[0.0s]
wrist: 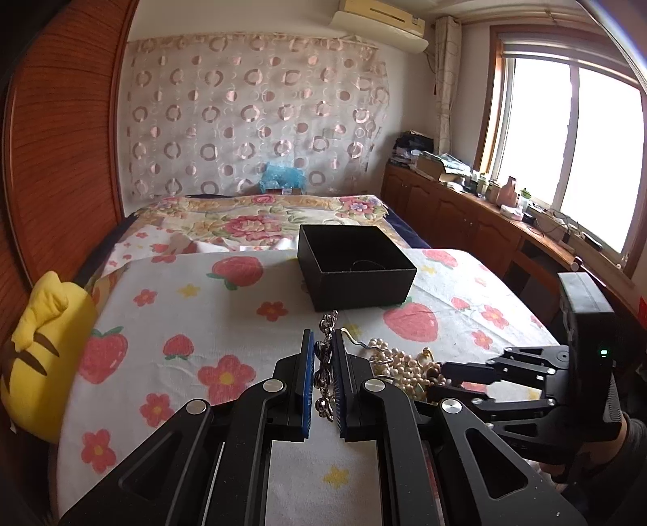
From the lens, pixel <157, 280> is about 0.30 metres away.
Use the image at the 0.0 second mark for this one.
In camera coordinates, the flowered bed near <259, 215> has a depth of 1.24 metres.
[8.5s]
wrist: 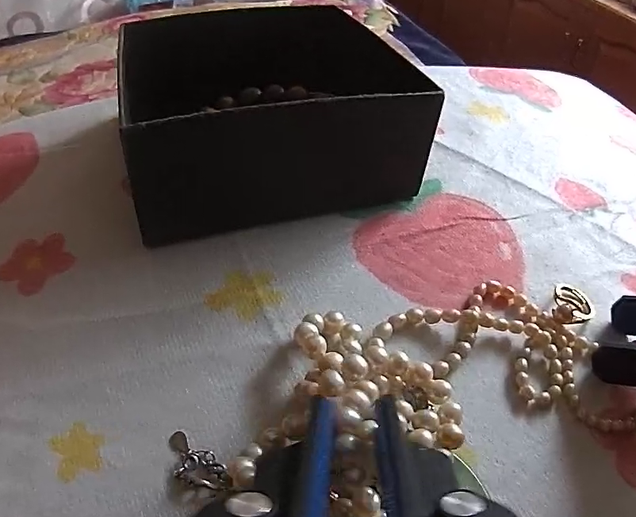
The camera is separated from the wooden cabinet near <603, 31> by 1.13 metres.
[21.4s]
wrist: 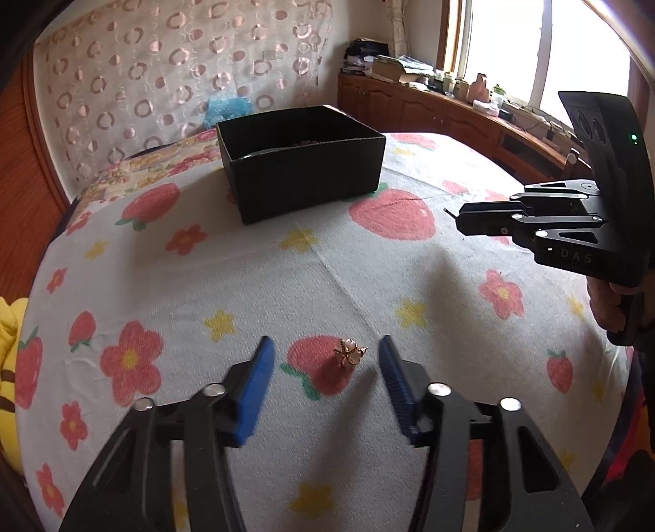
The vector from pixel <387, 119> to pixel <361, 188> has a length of 1.73 metres.
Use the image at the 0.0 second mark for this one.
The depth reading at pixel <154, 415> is 0.15 metres.
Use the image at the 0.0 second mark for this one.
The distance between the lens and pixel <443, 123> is 1.70 metres.
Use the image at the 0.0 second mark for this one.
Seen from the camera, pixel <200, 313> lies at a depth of 0.27 metres.
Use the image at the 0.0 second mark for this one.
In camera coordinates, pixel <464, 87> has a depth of 1.46 metres.
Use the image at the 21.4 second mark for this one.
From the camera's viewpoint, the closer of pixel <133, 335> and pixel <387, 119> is pixel <133, 335>.
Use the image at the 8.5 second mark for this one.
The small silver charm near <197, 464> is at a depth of 0.13 metres.
